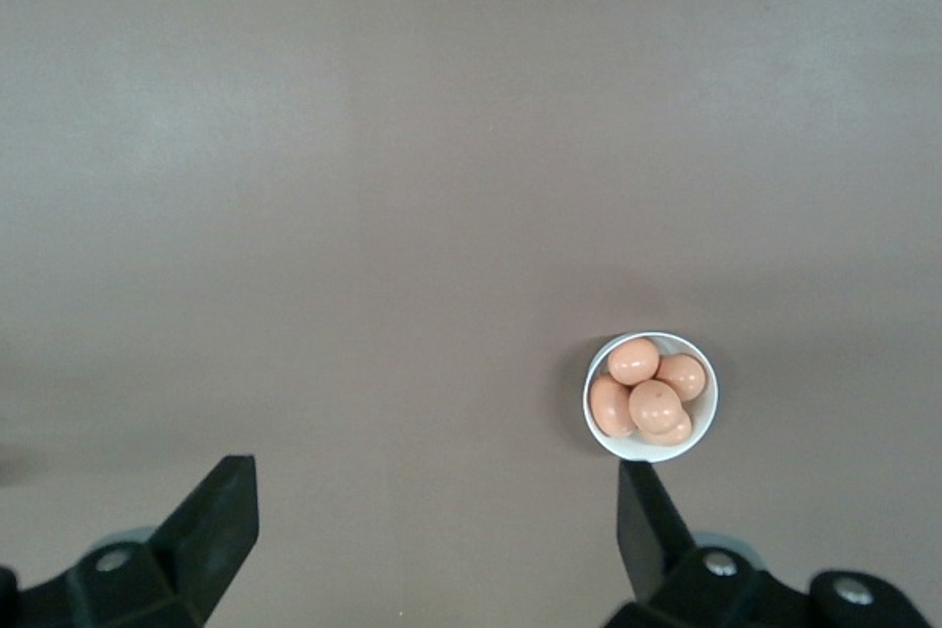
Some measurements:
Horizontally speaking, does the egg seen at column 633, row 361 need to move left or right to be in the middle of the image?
left

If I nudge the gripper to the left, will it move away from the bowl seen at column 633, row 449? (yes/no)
Yes.

